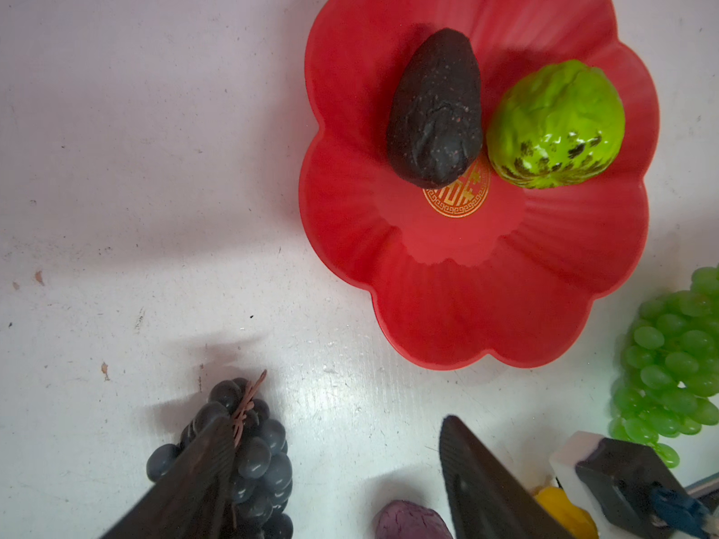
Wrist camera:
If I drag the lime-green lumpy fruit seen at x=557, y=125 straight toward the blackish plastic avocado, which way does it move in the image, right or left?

left

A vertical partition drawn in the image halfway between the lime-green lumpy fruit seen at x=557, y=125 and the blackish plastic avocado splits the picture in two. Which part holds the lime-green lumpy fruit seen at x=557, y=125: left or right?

right

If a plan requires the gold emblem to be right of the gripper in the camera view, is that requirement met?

yes

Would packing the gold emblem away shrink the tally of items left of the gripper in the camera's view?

no

